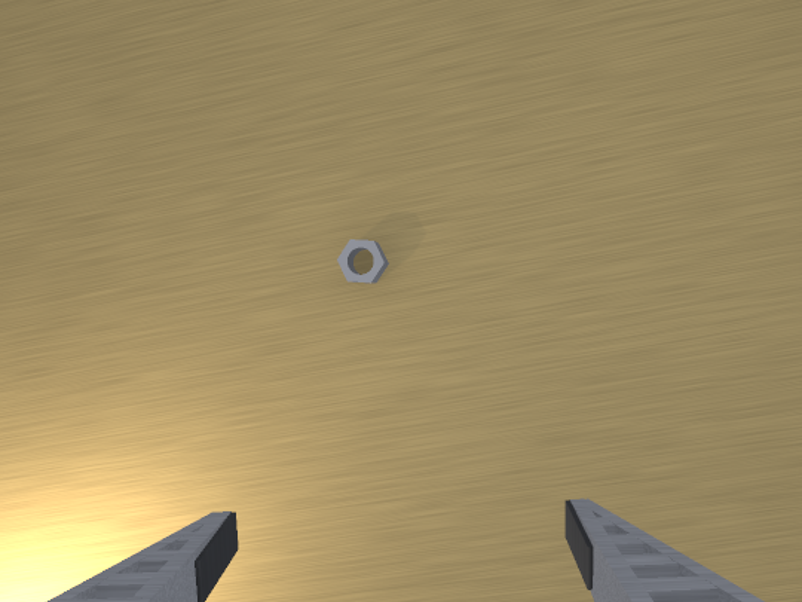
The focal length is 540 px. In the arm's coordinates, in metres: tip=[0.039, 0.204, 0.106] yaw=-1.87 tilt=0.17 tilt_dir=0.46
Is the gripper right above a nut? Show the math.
Nut: pixel (351, 254)
Where the gripper would land: (454, 408)
Offset right in the image ≈ -0.045 m
Offset up in the image ≈ 0.073 m
Image right, in the arm's axes = (cos(yaw), sin(yaw)) = (cos(-1.87), sin(-1.87)) = (-0.295, -0.956)
Image up, in the arm's axes = (-sin(yaw), cos(yaw)) = (0.956, -0.295)
Move = offset right × image right + offset up × image up = -0.045 × (-0.295, -0.956) + 0.073 × (0.956, -0.295) = (0.083, 0.021) m
Target = tip + move = (0.039, 0.204) + (0.083, 0.021) = (0.122, 0.225) m
Distance to move = √(0.083² + 0.021²) = 0.086 m
Lined up (within 0.02 m)? 0.086 ≥ 0.02, so no
